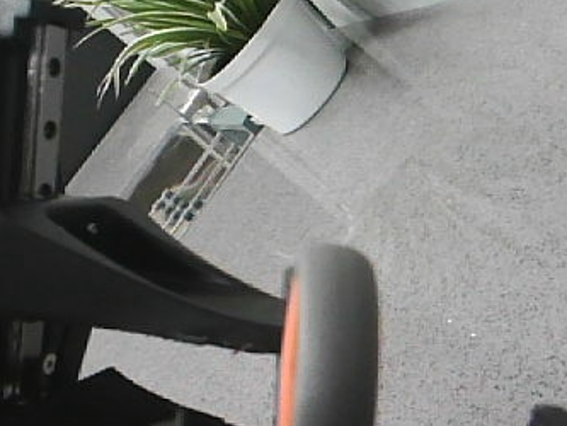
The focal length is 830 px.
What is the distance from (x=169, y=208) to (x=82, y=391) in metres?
1.119

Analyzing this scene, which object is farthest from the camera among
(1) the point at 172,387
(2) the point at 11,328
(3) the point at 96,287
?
(1) the point at 172,387

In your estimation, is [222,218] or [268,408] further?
[222,218]

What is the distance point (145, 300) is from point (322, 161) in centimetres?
79.9

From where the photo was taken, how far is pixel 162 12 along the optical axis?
105.6cm

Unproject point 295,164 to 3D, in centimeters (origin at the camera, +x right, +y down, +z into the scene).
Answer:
(1.5, -6.0, 103.9)

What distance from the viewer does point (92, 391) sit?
22.0cm

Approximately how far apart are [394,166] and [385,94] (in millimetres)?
167

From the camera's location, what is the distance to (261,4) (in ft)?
3.431

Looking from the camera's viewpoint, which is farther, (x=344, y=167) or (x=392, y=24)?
(x=392, y=24)

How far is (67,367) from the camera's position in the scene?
22.1 centimetres

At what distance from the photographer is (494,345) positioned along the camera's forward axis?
52.3cm

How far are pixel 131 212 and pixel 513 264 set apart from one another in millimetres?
394

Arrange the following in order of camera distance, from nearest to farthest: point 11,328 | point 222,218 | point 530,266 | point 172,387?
1. point 11,328
2. point 530,266
3. point 172,387
4. point 222,218

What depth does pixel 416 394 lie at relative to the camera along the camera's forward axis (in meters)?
0.554

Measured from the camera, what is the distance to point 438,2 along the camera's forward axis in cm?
101.0

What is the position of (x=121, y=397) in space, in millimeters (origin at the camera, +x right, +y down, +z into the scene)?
(-42, 48, 220)

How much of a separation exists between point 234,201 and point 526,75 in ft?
1.693

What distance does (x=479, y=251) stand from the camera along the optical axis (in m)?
0.605

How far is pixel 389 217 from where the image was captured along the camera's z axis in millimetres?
750

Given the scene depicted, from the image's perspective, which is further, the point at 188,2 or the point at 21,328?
the point at 188,2

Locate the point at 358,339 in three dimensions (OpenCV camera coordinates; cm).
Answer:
(0.9, 1.6, 10.3)

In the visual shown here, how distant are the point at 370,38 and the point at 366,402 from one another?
1.071m
